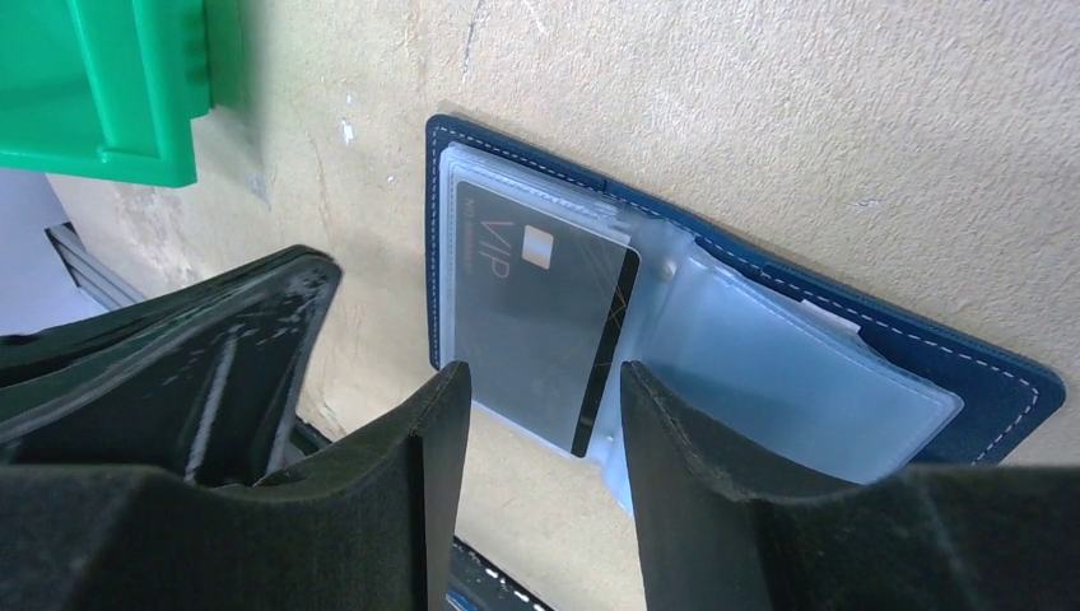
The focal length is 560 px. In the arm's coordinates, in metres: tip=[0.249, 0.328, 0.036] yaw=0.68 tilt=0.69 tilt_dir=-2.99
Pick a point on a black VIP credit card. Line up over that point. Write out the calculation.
Black VIP credit card: pixel (545, 276)
Going straight down, the gripper lands at: (572, 347)
Offset right in the image ≈ -0.008 m
Offset up in the image ≈ 0.022 m
Image right, in the arm's axes = (cos(yaw), sin(yaw)) = (cos(0.68), sin(0.68)) = (0.778, 0.629)
Image up, in the arm's axes = (-sin(yaw), cos(yaw)) = (-0.629, 0.778)
Move = offset right × image right + offset up × image up = -0.008 × (0.778, 0.629) + 0.022 × (-0.629, 0.778) = (-0.020, 0.012) m
New position = tip + move = (0.249, 0.328) + (-0.020, 0.012) = (0.229, 0.340) m
Length of the move = √((-0.020)² + 0.012²) = 0.023 m
Lined up before moving (within 0.02 m)? 0.023 ≥ 0.02, so no
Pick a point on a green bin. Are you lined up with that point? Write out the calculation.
Green bin: pixel (102, 57)
Going straight down, the gripper lands at: (572, 347)
Offset right in the image ≈ -0.162 m
Offset up in the image ≈ 0.069 m
Image right, in the arm's axes = (cos(yaw), sin(yaw)) = (cos(0.68), sin(0.68)) = (0.778, 0.629)
Image up, in the arm's axes = (-sin(yaw), cos(yaw)) = (-0.629, 0.778)
Move = offset right × image right + offset up × image up = -0.162 × (0.778, 0.629) + 0.069 × (-0.629, 0.778) = (-0.169, -0.048) m
New position = tip + move = (0.249, 0.328) + (-0.169, -0.048) = (0.080, 0.280) m
Length of the move = √((-0.169)² + (-0.048)²) = 0.176 m
Lined up (within 0.02 m)? 0.176 ≥ 0.02, so no
